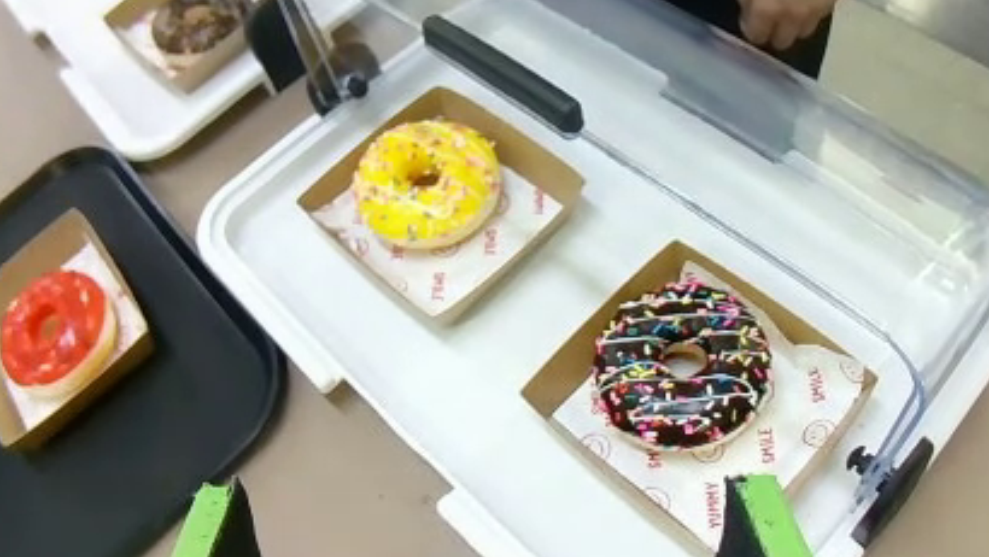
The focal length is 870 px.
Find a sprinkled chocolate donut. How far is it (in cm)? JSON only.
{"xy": [691, 324], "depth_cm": 45.4}
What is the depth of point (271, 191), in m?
0.590
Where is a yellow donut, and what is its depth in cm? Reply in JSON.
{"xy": [428, 179], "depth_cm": 55.9}
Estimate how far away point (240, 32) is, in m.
0.681
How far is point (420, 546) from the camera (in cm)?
44.9
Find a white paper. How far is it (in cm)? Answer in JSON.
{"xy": [818, 384], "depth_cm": 44.2}
